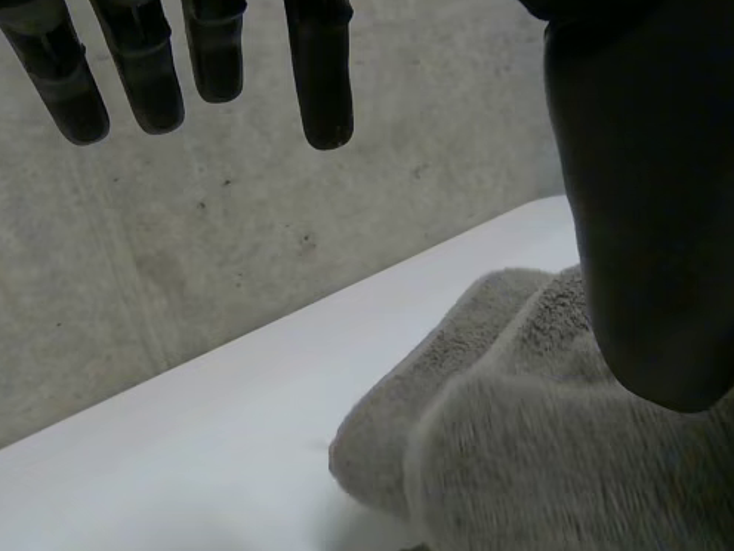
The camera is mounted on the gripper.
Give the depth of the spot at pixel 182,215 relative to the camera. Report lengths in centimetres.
60.4
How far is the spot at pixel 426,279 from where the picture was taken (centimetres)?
69.4
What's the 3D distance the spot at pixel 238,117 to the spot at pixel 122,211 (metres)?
0.168
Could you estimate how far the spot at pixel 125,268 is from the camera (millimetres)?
569
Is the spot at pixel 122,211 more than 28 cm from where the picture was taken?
Yes
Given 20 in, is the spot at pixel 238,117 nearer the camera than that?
No
